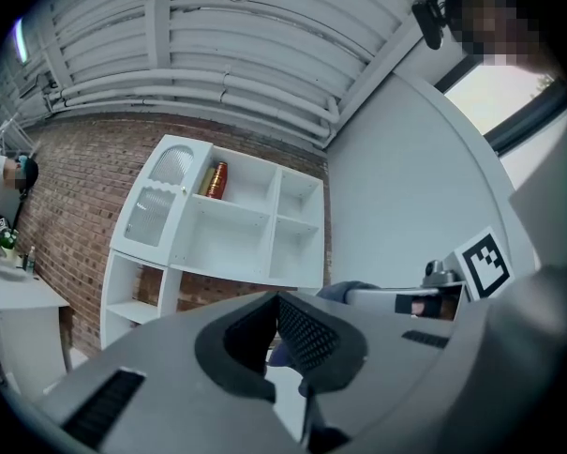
Q1. How far do you reckon point (371, 300) is from the point @ (348, 289)?
A1. 3.2 centimeters

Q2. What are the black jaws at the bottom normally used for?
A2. Gripping and picking up objects

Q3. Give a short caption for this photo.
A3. A gripper's wide-angle view of a white cabinet against a brick wall under a white ceiling with pipes.

Q4. Which is further off, point (215, 295) or point (371, 300)?
A4. point (215, 295)

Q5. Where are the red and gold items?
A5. In the white cabinet, on an upper shelf

